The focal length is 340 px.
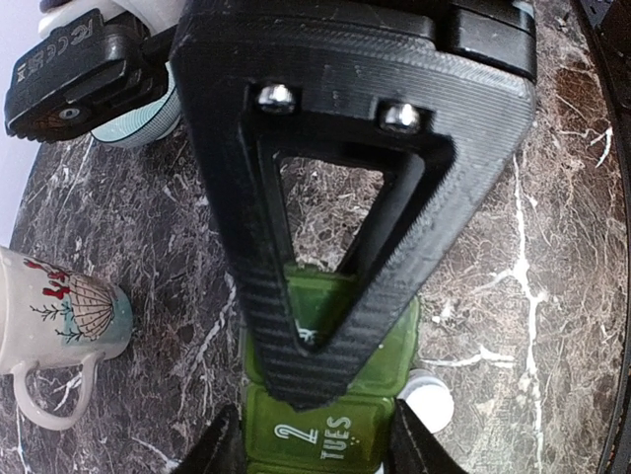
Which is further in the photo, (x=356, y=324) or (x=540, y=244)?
(x=540, y=244)

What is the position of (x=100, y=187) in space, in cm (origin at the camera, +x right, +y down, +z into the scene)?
(-22.8, -5.6, 32.2)

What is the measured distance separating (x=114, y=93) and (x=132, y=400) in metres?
0.276

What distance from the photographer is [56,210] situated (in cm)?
33.3

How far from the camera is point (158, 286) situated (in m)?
0.278

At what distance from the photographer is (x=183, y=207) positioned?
29.1 centimetres

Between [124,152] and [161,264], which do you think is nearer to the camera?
[161,264]

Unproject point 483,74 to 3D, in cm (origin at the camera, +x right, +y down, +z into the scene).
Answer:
(2.8, -2.6, 4.4)

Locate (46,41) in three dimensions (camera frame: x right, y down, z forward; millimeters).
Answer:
(-75, -56, 66)

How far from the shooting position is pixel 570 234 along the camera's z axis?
215 millimetres

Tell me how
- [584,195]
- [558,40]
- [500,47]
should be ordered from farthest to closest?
[558,40] → [584,195] → [500,47]

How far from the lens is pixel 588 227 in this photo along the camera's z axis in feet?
0.697

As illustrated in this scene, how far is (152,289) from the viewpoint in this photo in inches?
10.96

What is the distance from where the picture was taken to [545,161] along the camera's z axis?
233 millimetres

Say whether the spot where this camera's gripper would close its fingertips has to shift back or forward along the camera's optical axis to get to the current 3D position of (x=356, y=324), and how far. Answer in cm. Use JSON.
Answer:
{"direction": "back", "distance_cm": 2.8}

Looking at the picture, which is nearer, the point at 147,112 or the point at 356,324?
the point at 356,324

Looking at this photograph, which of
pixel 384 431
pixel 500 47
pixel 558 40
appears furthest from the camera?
pixel 558 40

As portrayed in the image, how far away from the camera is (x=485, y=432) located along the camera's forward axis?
197mm

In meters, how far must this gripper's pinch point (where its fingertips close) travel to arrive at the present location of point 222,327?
0.180

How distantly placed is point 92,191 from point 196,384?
0.789 feet

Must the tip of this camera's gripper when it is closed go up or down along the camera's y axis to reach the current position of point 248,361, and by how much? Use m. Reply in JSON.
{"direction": "up", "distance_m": 0.024}

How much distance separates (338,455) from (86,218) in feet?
1.164

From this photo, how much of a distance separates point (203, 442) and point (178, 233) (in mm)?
241

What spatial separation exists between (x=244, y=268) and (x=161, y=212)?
26.5cm

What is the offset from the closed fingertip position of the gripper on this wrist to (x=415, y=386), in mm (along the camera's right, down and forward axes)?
(59, 30, 80)

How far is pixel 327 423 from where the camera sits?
0.079 metres

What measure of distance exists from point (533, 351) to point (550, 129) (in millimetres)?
189
